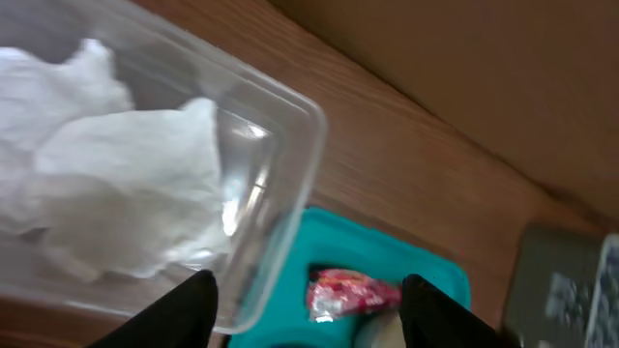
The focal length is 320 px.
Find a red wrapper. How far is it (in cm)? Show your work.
Pixel: (350, 293)
Edges: (348, 270), (356, 314)
Size in the image = sqrt((356 - 348)^2 + (314 - 270)^2) = 45 px
Actual size ≈ 5.2 cm
Depth = focal length * actual size / size in the image = 320 * 5.2 / 45 = 37.0 cm
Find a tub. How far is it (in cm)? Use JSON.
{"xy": [290, 126], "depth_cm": 29.2}
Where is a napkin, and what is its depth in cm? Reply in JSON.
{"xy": [116, 184], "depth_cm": 26.8}
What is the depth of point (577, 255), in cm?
43.8
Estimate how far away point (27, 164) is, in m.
0.247
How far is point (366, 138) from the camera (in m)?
0.397
